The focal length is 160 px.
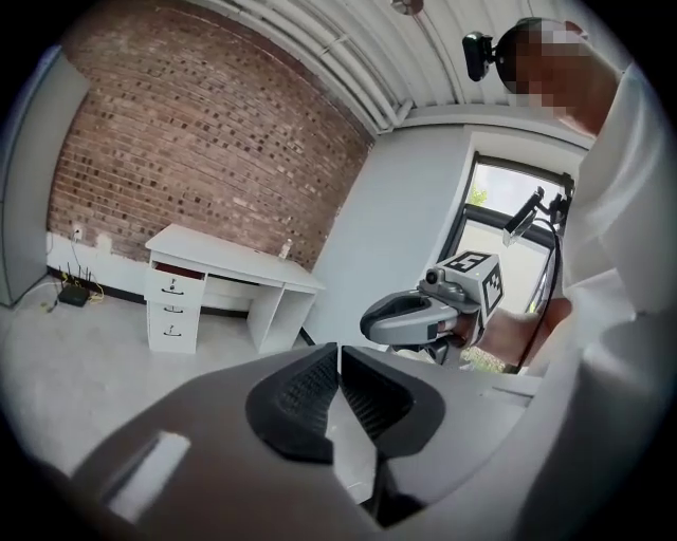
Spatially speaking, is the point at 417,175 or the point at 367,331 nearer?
the point at 367,331

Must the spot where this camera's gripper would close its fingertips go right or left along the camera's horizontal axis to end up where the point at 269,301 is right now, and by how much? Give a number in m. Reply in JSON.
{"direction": "left", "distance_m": 0.568}

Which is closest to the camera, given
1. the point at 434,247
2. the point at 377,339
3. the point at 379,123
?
the point at 377,339

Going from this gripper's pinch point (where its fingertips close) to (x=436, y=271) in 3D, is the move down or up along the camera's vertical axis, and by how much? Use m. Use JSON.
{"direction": "up", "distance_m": 0.050}

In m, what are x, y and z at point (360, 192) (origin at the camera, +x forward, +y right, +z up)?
(1.683, 0.241, 0.850)

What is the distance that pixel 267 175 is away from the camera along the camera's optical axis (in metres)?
1.180

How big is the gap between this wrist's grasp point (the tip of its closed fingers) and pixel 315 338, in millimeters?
1730

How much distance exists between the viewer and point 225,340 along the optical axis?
1116 millimetres

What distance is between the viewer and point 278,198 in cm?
132.7

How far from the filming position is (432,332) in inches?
5.94

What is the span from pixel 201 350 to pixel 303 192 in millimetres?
1608

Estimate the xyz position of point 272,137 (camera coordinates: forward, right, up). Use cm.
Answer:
(106.0, -55.5, 109.8)

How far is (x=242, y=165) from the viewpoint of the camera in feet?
3.366

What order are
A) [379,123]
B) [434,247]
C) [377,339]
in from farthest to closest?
[379,123] > [434,247] > [377,339]

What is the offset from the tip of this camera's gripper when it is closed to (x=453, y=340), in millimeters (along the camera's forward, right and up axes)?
(59, 139, -40)

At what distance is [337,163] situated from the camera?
1535 mm

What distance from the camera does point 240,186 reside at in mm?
1088

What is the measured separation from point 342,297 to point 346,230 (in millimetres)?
711

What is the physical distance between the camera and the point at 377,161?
1618 millimetres

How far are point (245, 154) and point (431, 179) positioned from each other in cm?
156.3

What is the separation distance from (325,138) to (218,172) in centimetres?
104.4

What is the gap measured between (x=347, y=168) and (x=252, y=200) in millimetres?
1092

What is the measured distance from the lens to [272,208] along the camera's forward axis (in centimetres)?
133.1

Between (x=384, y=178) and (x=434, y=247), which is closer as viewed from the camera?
(x=434, y=247)

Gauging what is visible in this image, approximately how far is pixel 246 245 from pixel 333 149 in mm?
1299

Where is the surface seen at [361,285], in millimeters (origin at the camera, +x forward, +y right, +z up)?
(1447, 207, -160)

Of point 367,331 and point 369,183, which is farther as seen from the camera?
point 369,183
